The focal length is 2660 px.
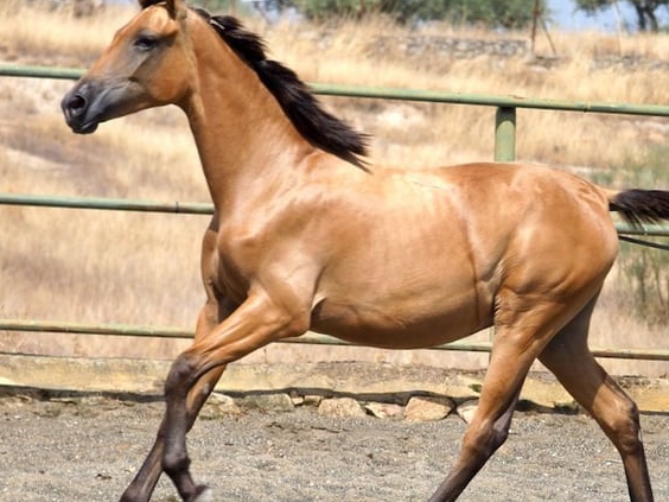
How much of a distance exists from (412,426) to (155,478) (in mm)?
4318

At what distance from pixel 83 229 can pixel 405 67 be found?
18.0 metres

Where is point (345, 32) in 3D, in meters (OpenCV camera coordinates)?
(0.19, -3.59, 43.76)

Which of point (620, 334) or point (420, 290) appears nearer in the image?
point (420, 290)

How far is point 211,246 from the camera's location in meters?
9.22

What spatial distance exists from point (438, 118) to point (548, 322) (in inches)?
1046

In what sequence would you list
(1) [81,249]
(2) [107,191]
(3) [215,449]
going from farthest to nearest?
(2) [107,191], (1) [81,249], (3) [215,449]

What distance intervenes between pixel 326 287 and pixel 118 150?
23191 mm

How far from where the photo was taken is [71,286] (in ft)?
65.3

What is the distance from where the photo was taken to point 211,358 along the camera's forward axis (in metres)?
8.55

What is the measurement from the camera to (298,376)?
1376 centimetres

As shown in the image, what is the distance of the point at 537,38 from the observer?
50.9m

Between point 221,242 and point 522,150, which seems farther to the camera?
point 522,150

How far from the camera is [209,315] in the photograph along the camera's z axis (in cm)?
932

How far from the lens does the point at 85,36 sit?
130 feet

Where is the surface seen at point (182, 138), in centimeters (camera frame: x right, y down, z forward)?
(-190, -141, 3328)

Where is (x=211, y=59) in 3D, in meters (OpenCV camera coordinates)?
(-0.42, -0.65, 9.10)

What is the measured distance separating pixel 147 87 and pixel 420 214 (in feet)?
3.39

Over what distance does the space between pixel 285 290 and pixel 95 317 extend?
9115 mm

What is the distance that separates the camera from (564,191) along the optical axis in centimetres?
938

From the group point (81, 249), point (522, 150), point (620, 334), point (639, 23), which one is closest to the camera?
point (620, 334)

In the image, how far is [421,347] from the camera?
9.41 meters

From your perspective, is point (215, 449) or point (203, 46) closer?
point (203, 46)
